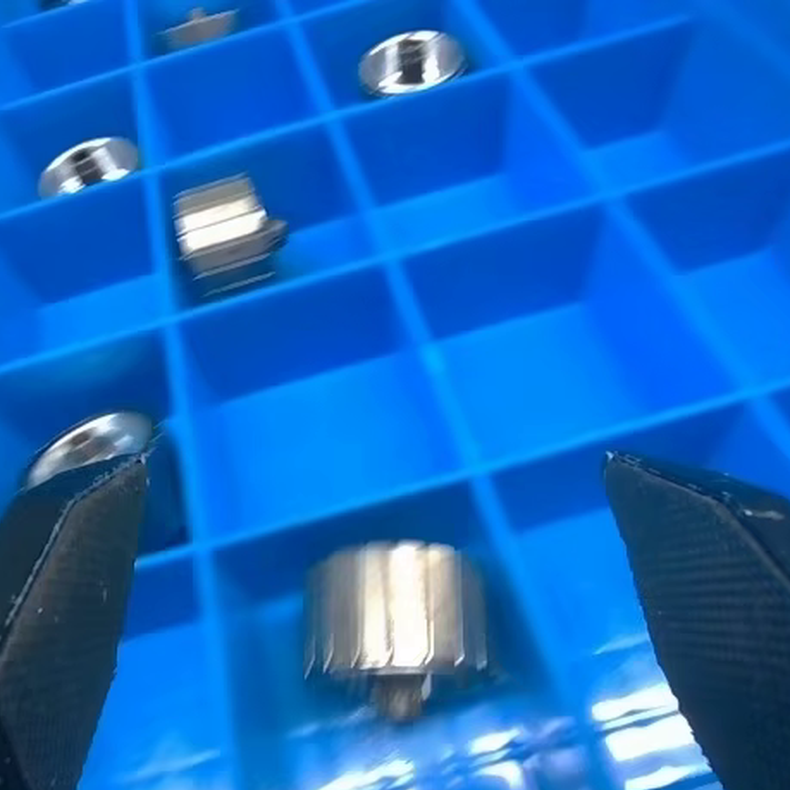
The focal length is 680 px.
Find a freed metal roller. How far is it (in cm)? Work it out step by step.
Location: (398, 613)
Edges: (307, 629), (486, 629)
Size in the image = 486 - 307 = 179 px
Real size: about 3.2 cm
Distance = focal length * real size / size in the image = 680 * 3.2 / 179 = 12.2 cm
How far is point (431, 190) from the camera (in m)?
0.20
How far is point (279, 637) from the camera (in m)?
0.14
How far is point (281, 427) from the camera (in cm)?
17.0
